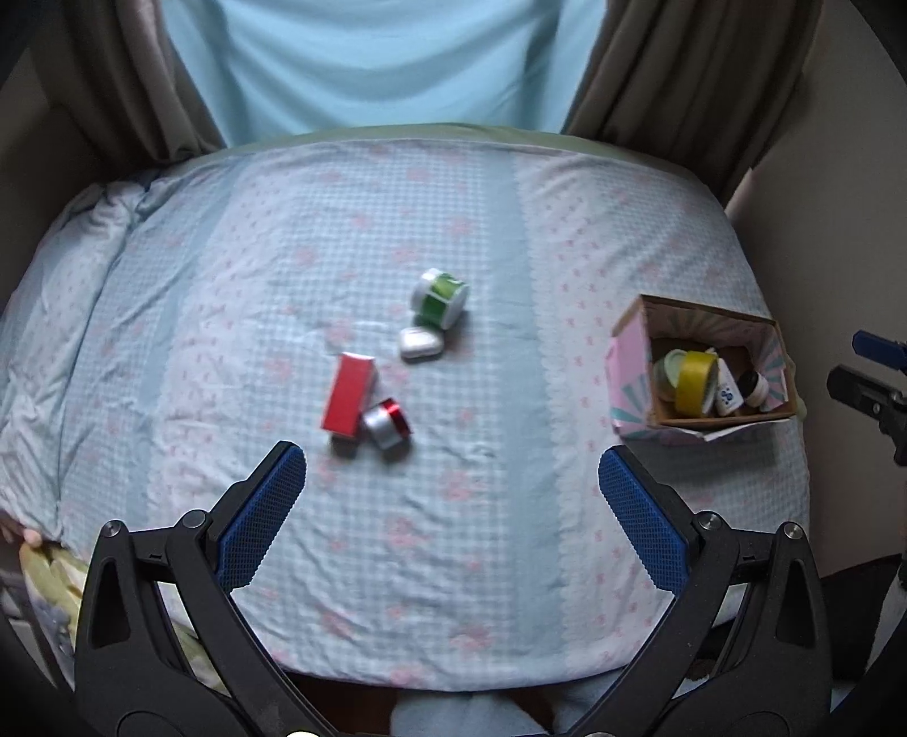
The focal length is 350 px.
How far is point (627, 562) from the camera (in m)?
0.35
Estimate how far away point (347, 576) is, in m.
0.34
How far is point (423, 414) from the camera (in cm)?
43.5
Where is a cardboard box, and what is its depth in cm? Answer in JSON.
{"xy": [627, 363], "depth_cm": 42.1}
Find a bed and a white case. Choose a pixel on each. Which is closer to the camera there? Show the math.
Bed: at (284, 227), depth ≈ 55.4 cm
White case: at (420, 344), depth ≈ 45.9 cm
Compare the depths: 45.9 < 55.4
Closer to the camera: white case
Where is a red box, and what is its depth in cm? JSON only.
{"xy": [348, 394], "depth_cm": 40.4}
